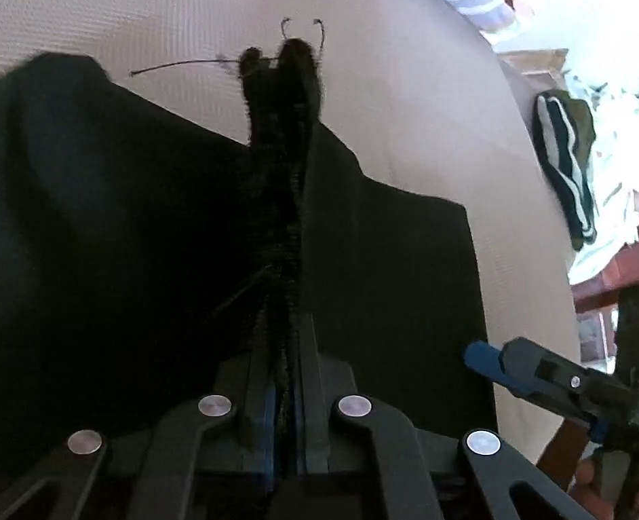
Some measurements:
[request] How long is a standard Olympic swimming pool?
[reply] 50 metres
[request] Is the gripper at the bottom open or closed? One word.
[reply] Closed
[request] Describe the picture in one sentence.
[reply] A black gripper pinches up a piece of black fabric on a pale, textured surface, with a second gripper at the right and some cloth in the background.
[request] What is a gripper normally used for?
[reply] It is used to grasp, hold and move objects.
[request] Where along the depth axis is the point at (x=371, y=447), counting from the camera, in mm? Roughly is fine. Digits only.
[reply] 74
